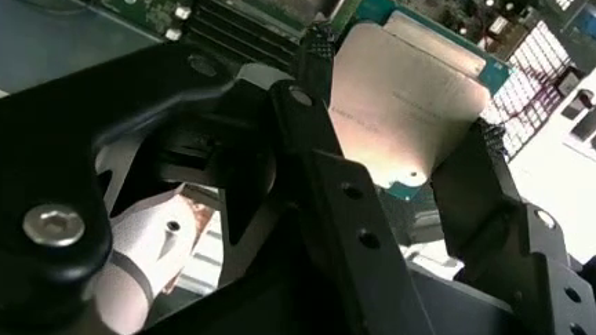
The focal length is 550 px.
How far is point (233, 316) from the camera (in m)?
0.067
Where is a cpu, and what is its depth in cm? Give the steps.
Position in the image: (407, 86)
Opposite edges: (336, 52), (459, 139)
Span in pixels = √((459 - 336)² + (139 - 52)²) = 151 px
Actual span ≈ 4.1 cm
Distance = focal length · actual span / span in pixels = 550 · 4.1 / 151 = 14.9 cm
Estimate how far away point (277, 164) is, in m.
0.096
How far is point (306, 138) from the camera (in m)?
0.098
